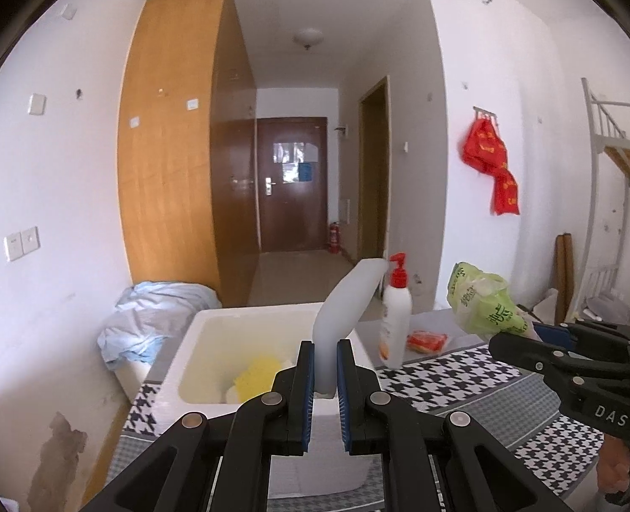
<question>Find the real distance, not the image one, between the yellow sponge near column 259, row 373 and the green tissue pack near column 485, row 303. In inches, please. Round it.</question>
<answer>roughly 10 in</answer>
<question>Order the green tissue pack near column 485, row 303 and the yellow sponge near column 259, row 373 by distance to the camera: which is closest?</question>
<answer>the green tissue pack</answer>
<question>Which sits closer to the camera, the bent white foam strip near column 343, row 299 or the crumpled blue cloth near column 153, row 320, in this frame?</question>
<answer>the bent white foam strip</answer>
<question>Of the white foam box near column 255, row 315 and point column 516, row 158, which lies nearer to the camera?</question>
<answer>the white foam box near column 255, row 315</answer>
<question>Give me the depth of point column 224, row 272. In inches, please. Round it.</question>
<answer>roughly 60 in</answer>
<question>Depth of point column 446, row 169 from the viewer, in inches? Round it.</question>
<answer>roughly 50 in</answer>
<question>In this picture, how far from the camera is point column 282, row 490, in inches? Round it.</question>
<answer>roughly 7 in</answer>
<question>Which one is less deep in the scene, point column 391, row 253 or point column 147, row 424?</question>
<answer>point column 147, row 424</answer>
